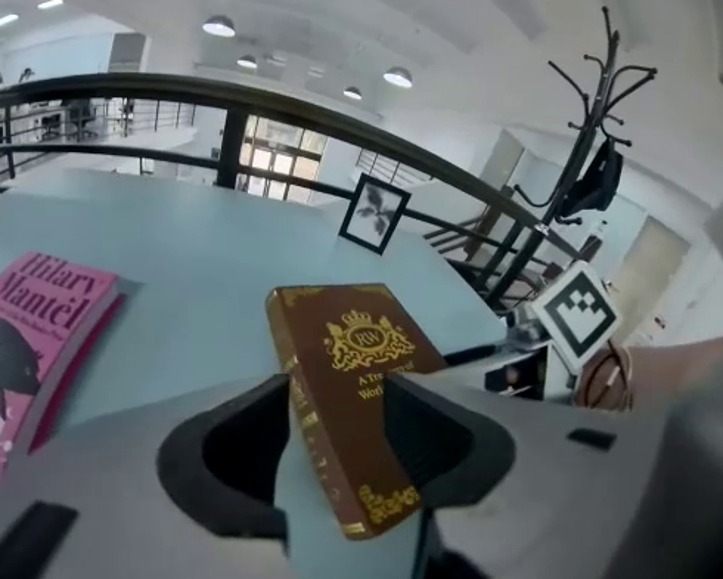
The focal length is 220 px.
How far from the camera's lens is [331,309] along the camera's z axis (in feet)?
0.763

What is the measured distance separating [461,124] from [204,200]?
4.519 m

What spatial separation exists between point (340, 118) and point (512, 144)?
14.256 ft

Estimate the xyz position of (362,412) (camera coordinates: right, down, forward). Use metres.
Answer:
(0.002, 0.095, 0.163)

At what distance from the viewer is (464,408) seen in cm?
7.1

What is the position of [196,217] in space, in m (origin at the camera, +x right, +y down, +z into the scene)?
(-0.304, -0.128, 0.332)

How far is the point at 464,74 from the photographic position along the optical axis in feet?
9.080

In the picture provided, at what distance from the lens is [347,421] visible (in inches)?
6.04

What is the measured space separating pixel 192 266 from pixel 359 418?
273mm

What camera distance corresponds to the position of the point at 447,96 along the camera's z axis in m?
3.235

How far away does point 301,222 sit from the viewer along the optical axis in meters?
0.478

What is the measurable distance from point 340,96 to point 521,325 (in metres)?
6.810

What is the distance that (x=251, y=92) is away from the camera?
401 mm

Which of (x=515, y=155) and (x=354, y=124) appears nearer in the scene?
(x=354, y=124)

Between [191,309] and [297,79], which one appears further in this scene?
[297,79]

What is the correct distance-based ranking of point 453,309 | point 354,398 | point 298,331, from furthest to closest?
point 453,309
point 298,331
point 354,398

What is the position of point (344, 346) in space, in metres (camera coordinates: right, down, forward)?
(-0.015, 0.053, 0.204)

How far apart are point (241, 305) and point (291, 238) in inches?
8.01

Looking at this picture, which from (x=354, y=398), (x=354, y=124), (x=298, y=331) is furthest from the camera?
(x=354, y=124)

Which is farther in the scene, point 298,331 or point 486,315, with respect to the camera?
point 486,315

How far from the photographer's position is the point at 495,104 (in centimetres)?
252.5

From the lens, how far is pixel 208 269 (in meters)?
0.259

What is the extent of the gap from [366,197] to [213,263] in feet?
1.056
